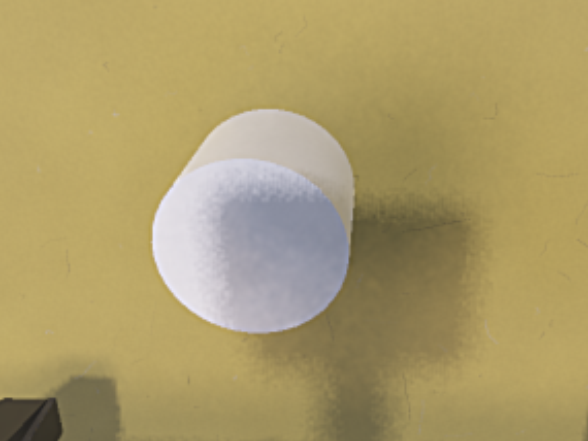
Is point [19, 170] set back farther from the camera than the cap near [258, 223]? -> Yes
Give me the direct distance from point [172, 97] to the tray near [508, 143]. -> Approx. 57 millimetres
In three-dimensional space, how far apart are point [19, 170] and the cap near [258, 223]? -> Approx. 53 millimetres
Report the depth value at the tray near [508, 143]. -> Approx. 113 millimetres
